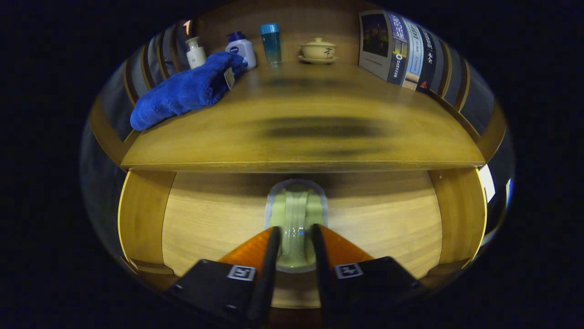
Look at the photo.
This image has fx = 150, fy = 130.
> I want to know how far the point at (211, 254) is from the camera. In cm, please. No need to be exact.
14 cm
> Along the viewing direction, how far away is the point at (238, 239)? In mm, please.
155 mm
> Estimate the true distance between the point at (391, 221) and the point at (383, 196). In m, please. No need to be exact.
0.04 m
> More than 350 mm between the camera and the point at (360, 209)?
no
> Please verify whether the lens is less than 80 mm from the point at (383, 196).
no
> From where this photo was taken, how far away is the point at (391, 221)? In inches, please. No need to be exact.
6 in
